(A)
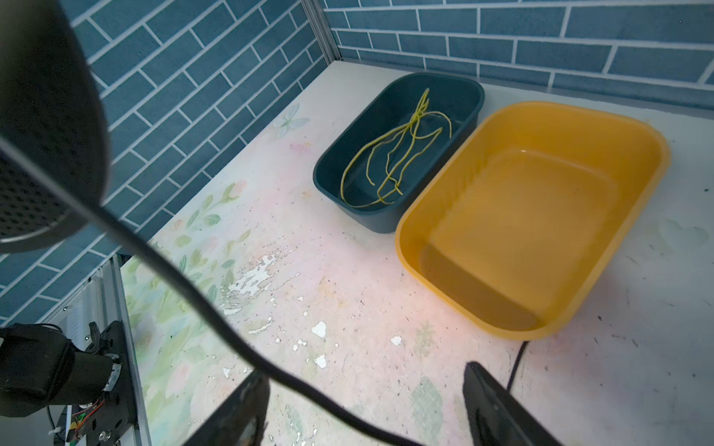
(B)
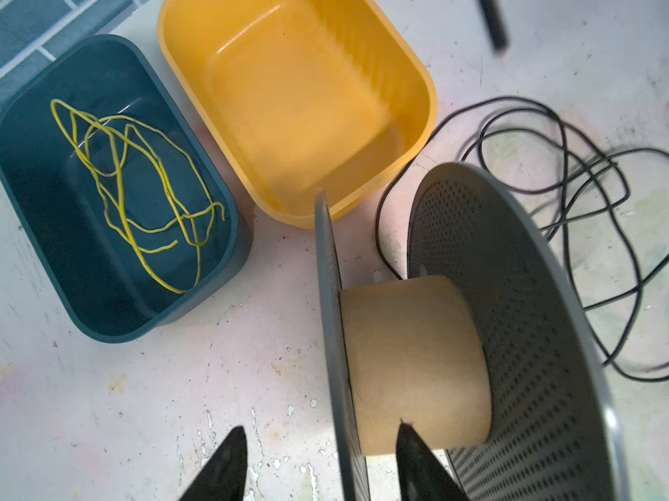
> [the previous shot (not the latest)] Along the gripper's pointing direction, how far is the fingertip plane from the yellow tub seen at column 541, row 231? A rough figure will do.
7 inches.
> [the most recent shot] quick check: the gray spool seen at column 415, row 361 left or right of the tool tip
Right.
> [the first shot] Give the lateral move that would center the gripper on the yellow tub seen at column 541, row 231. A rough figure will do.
8 inches to the right.
